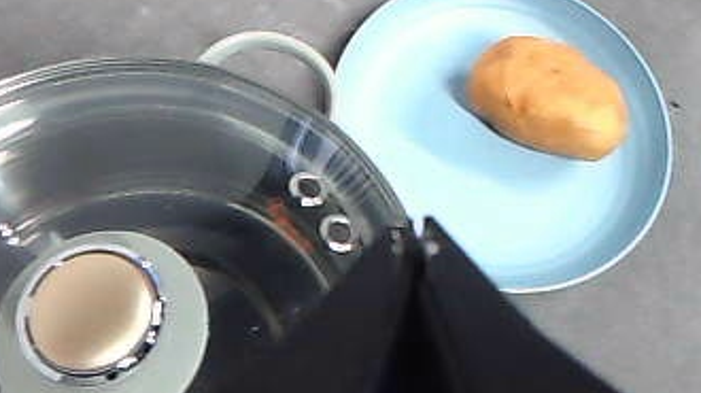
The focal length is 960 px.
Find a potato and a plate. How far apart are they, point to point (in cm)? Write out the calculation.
Potato: pixel (536, 90), depth: about 54.0 cm
Plate: pixel (546, 221), depth: about 55.1 cm
Gap across the image: about 7.6 cm
Depth gap = 55.1 - 54.0 = 1.1 cm
Distance = sqrt(gap across the image^2 + depth gap^2) = sqrt(7.6^2 + 1.1^2) = 7.7 cm
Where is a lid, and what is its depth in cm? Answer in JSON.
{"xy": [88, 238], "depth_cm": 33.3}
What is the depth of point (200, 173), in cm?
43.8
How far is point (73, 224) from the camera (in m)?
0.424
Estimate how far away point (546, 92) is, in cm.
54.0
